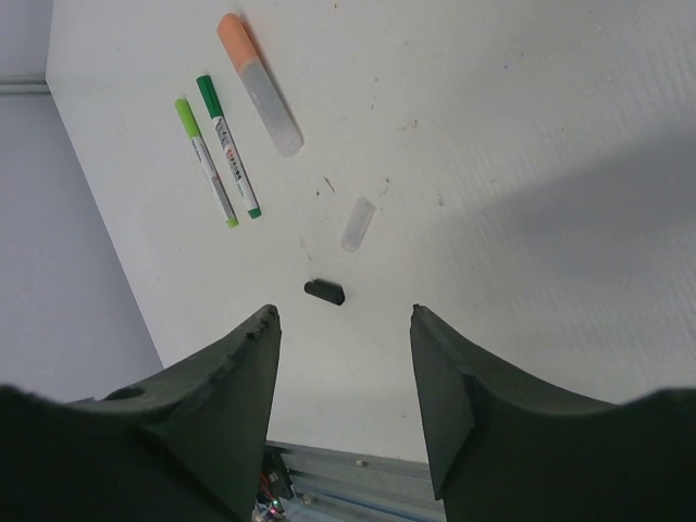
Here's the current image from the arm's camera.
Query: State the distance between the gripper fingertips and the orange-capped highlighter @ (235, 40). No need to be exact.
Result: 0.27 m
